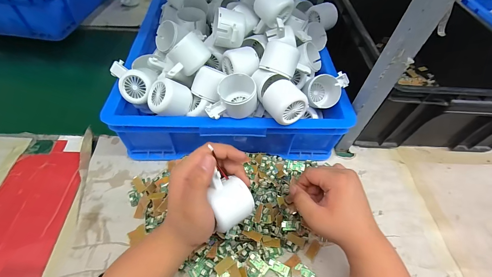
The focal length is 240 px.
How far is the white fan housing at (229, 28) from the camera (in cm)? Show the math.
Edges: (229, 9), (229, 48)
Real size ~ 6.3 cm
Apparent size = 48 - 9 = 39 px
Depth = focal length * real size / apparent size = 240 * 6.3 / 39 = 38.8 cm
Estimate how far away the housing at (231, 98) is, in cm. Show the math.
Edges: (206, 106), (257, 106)
Real size ~ 7.9 cm
Apparent size = 257 - 206 = 51 px
Depth = focal length * real size / apparent size = 240 * 7.9 / 51 = 37.2 cm
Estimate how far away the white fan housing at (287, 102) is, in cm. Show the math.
Edges: (268, 86), (300, 118)
Real size ~ 7.0 cm
Apparent size = sqrt((300 - 268)**2 + (118 - 86)**2) = 45 px
Depth = focal length * real size / apparent size = 240 * 7.0 / 45 = 37.3 cm
